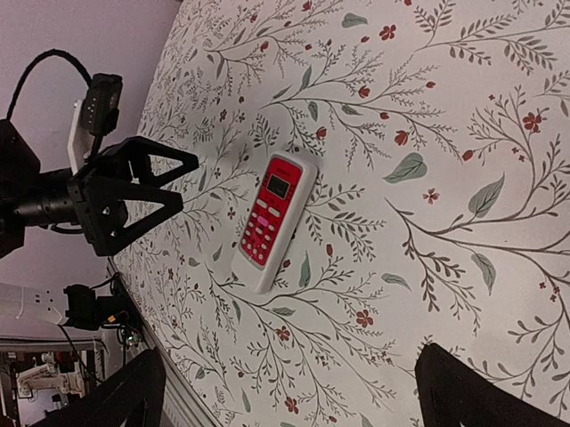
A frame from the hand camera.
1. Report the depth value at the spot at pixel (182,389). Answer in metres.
Roughly 0.399 m.
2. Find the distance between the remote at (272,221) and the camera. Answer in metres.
Roughly 0.270 m.
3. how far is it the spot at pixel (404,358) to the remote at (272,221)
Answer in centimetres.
Roughly 15.9 cm.
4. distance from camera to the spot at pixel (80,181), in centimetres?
Roughly 21.0 cm.
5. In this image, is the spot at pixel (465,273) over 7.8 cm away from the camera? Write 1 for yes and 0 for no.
1
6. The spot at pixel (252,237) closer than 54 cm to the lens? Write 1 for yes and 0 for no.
1
